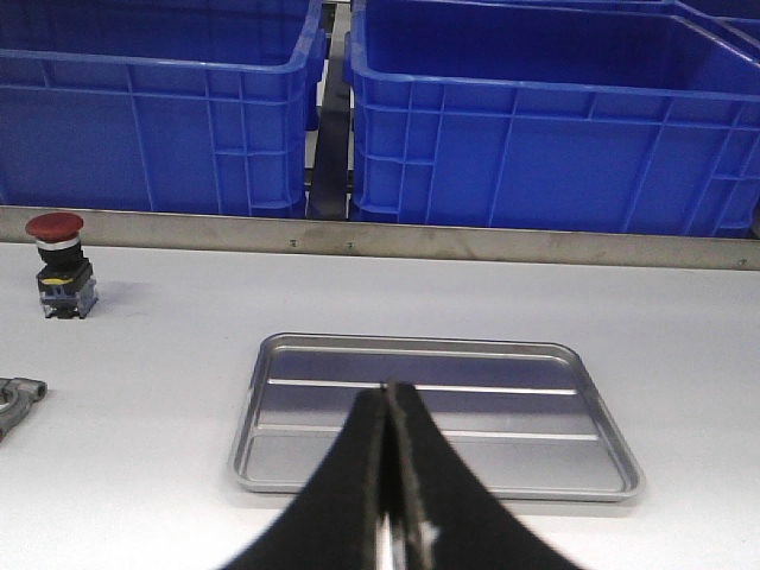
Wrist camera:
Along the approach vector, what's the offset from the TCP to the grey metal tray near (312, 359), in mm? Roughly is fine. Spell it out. Two hundred eighty-three millimetres.
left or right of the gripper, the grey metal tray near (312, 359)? Left.
